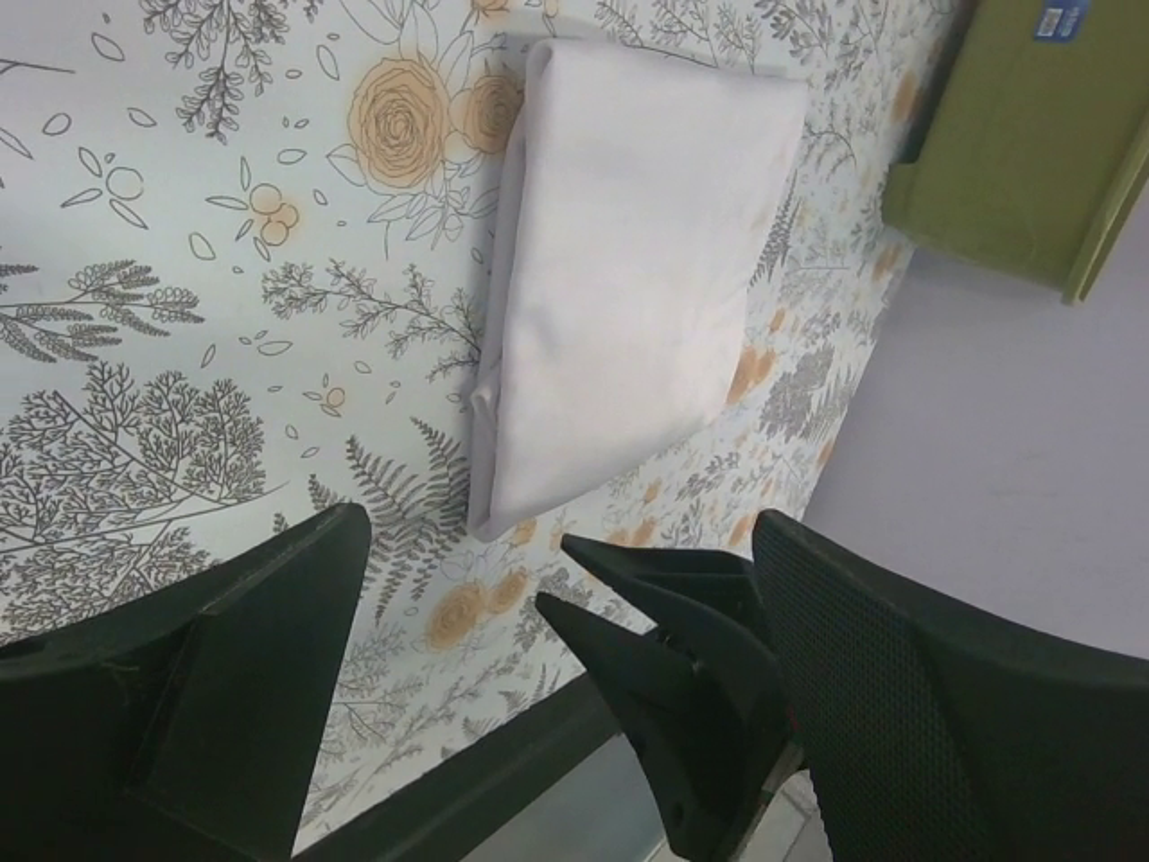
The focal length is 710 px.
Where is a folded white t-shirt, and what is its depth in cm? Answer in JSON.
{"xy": [629, 270], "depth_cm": 32.5}
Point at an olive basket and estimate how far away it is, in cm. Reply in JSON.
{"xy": [1024, 144], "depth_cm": 53.3}
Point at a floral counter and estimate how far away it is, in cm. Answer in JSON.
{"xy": [180, 270], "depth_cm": 18.8}
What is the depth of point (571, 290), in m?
0.30
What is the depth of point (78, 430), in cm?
18.4
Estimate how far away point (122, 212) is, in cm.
17.2
